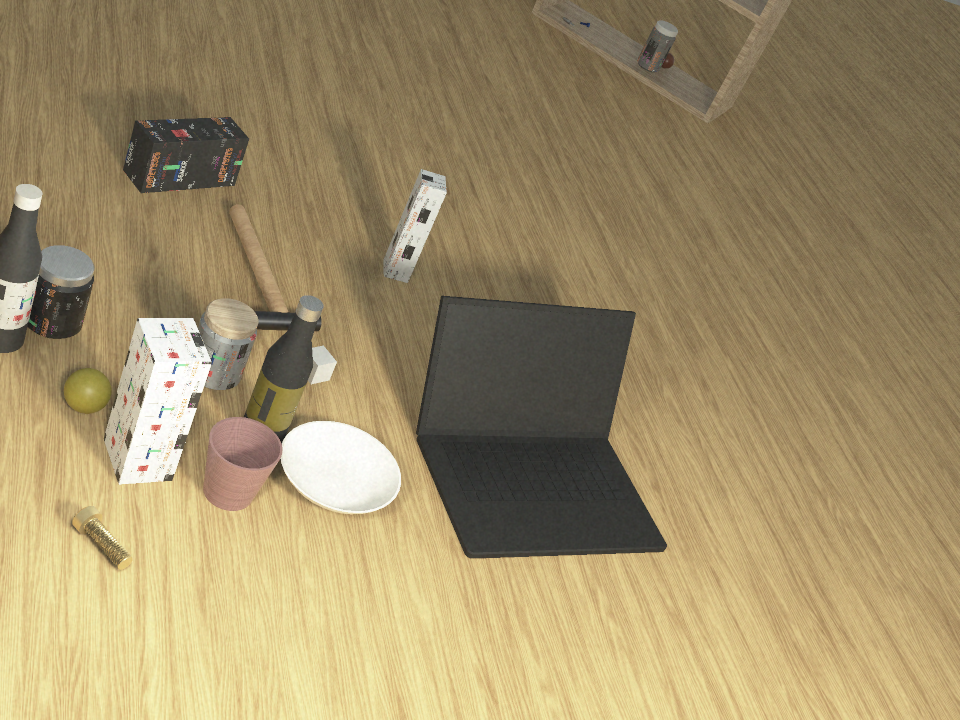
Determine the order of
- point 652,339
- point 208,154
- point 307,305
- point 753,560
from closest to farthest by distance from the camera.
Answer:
point 307,305
point 753,560
point 208,154
point 652,339

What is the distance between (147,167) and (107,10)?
0.594m

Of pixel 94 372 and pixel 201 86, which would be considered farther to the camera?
pixel 201 86

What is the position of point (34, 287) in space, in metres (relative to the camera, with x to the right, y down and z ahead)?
(-0.553, -0.090, 1.575)

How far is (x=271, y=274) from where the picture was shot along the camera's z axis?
1.911 metres

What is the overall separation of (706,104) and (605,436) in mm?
1458

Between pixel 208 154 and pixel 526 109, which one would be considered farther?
pixel 526 109

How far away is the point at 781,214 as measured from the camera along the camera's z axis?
284.1cm

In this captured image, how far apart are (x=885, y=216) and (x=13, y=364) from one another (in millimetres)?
2169

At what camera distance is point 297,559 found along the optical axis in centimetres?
153.5

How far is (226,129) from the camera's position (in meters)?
2.039

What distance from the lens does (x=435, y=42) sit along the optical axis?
111.85 inches

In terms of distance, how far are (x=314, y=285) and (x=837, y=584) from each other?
0.914m

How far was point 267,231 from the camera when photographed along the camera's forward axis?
2.035m

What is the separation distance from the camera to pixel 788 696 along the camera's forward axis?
1.676 metres

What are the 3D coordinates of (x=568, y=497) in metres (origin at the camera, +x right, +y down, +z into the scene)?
(0.125, 0.194, 1.795)

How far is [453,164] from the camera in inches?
96.07
